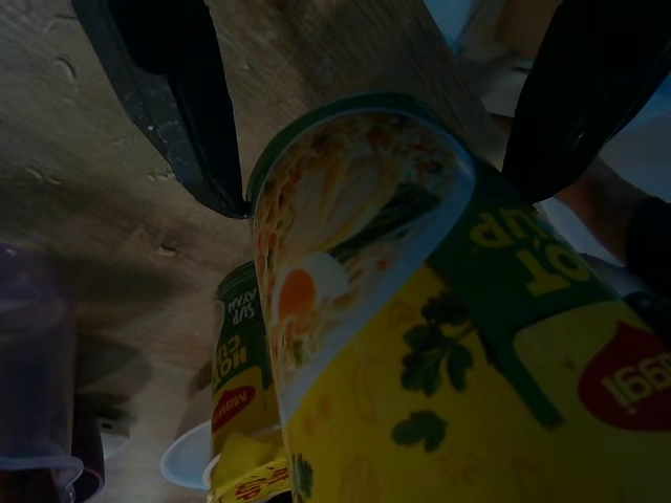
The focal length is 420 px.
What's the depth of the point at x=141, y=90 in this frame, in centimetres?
It's 6.5 cm away.

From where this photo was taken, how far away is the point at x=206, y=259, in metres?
0.231 m from the camera.

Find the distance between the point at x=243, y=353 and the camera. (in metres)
It's 0.202 m away.

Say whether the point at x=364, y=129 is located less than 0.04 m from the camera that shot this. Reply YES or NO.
NO

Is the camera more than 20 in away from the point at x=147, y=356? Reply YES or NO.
NO

